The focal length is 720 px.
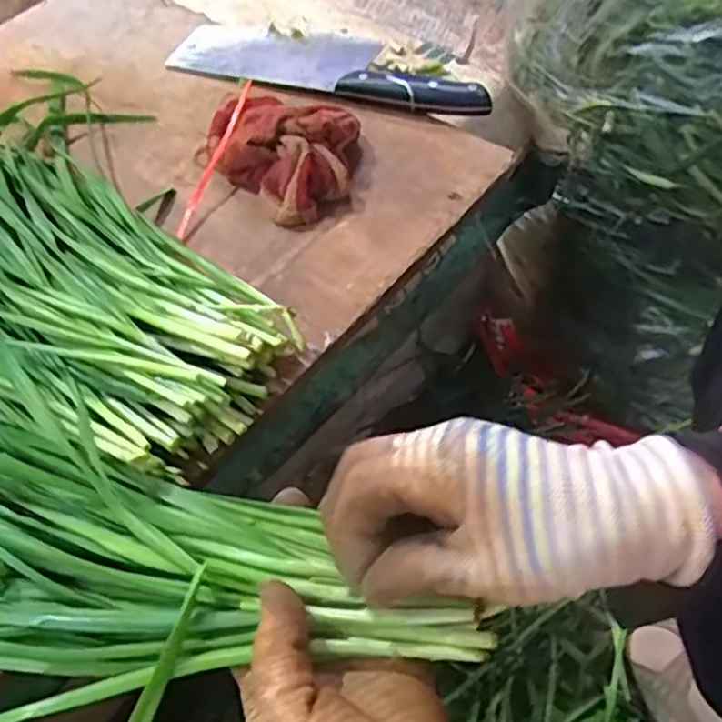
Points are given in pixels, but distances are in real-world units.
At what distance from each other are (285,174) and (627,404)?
1.641 ft

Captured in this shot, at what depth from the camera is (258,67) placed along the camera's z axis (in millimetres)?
621

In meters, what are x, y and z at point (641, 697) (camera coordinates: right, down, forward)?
(0.244, 0.292, 0.624)

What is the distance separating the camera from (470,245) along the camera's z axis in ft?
2.249

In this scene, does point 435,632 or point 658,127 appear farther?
point 658,127

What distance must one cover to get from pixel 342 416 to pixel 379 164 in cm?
29.7

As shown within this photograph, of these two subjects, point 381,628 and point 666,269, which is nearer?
point 381,628

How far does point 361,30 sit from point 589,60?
8.36 inches

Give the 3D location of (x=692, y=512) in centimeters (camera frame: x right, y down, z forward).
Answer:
(12.1, 5.5, 26.3)

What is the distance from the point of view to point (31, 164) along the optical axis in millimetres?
512

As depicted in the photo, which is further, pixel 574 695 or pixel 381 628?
pixel 574 695

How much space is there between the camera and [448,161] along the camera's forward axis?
0.539 metres

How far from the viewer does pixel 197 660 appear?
1.049ft

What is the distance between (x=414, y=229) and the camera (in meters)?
0.500

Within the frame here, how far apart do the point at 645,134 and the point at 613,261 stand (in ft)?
0.460

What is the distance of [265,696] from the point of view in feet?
0.935

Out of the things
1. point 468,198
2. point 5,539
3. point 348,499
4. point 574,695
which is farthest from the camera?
point 574,695

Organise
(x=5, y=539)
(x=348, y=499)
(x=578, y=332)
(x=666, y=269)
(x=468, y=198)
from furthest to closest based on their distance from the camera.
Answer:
(x=578, y=332) > (x=666, y=269) > (x=468, y=198) > (x=5, y=539) > (x=348, y=499)

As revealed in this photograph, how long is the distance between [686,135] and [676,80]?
0.154 ft

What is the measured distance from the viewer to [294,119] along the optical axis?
50.9 centimetres

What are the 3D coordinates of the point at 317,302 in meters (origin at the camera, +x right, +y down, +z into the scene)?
(-0.028, -0.038, 0.463)

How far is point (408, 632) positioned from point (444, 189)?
0.324 m

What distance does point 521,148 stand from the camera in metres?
0.668
